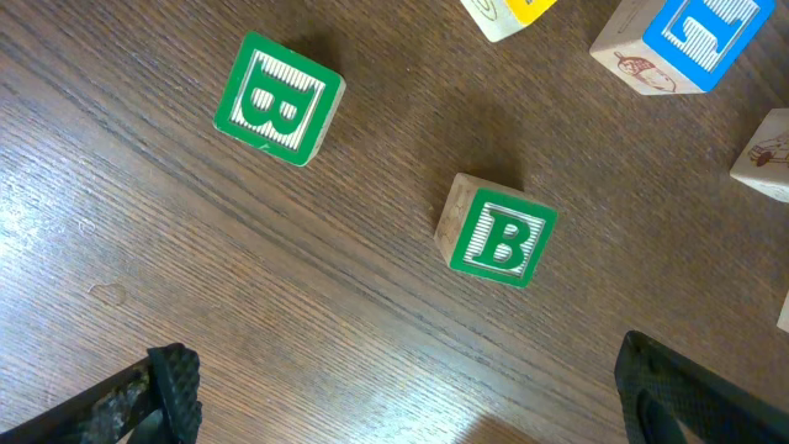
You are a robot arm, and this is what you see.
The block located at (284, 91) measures 3.1cm across.
